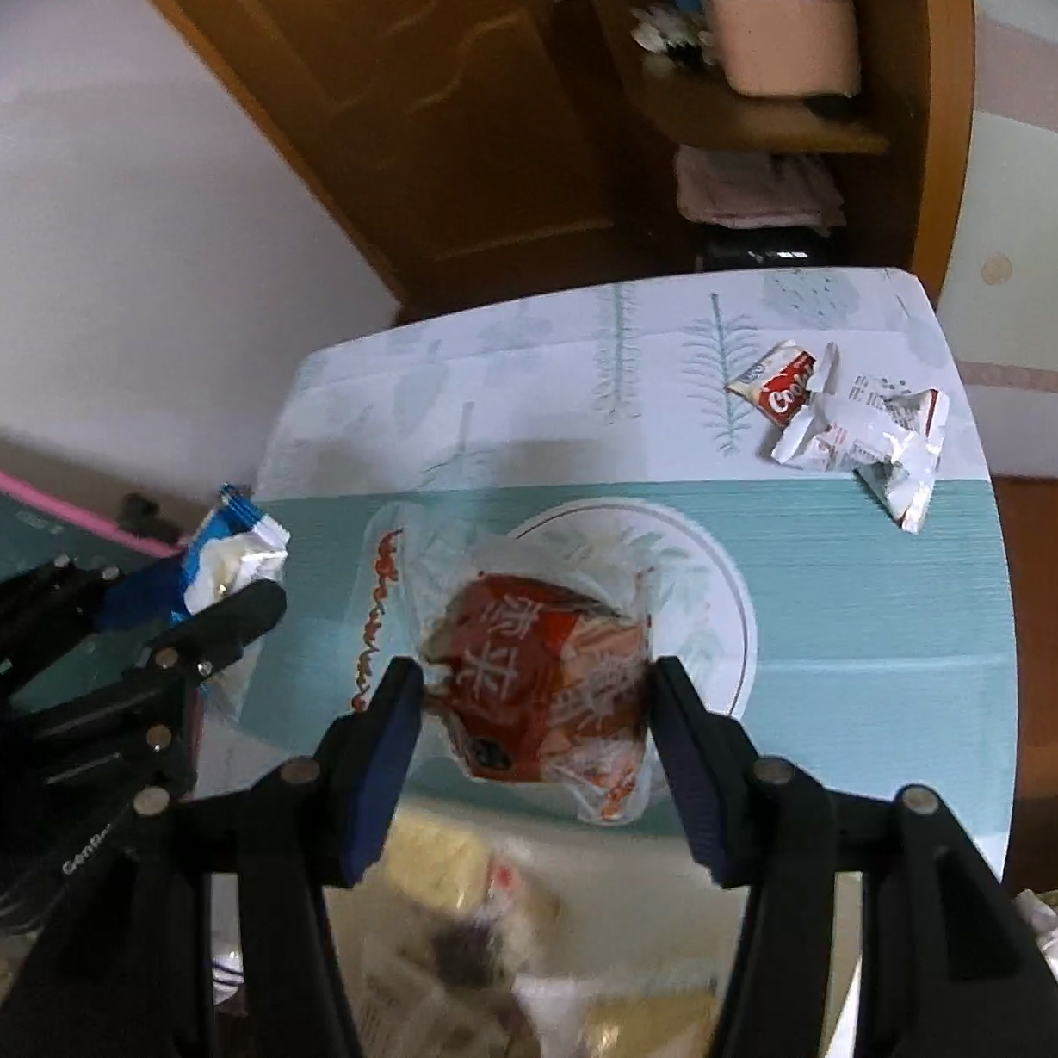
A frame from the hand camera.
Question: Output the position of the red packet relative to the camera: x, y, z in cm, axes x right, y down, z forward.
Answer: (0.0, 2.8, 10.4)

